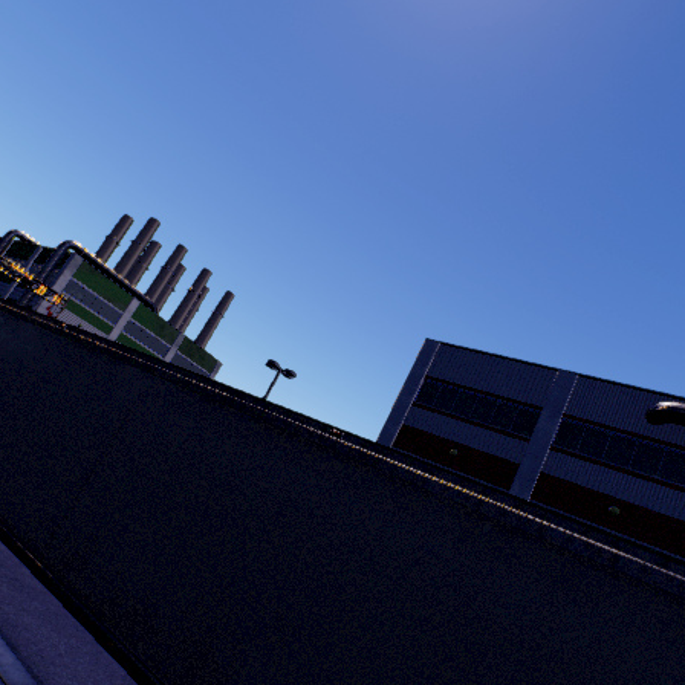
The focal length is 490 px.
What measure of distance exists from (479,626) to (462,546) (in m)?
0.56

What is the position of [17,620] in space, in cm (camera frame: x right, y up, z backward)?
(-465, -400, -669)

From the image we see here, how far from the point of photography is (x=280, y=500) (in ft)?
14.8

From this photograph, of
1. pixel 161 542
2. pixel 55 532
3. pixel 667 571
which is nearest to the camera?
pixel 667 571

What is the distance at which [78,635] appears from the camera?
23.2 ft

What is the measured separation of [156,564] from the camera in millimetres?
4753

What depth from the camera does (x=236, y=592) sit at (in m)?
4.22

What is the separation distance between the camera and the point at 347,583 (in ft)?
12.6

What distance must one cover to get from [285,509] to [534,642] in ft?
7.66

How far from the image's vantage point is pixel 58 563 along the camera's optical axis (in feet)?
17.5

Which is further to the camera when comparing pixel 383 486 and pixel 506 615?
pixel 383 486

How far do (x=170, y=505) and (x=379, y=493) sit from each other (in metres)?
2.39

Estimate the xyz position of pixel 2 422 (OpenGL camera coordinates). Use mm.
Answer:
(-5037, -1238, -7255)

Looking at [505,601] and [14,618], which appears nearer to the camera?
[505,601]

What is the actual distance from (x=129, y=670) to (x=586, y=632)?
3.97 meters

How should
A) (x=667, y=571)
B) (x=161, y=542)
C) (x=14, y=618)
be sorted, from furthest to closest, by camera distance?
(x=14, y=618)
(x=161, y=542)
(x=667, y=571)

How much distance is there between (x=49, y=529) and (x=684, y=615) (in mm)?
6316

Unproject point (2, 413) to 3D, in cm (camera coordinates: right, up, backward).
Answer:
(-511, -112, -738)

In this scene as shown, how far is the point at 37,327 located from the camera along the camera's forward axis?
322 inches

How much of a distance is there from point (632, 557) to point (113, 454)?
17.9 feet

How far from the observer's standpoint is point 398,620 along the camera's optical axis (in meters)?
3.53

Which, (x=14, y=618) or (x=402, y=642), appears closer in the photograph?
(x=402, y=642)

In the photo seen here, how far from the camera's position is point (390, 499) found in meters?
4.06
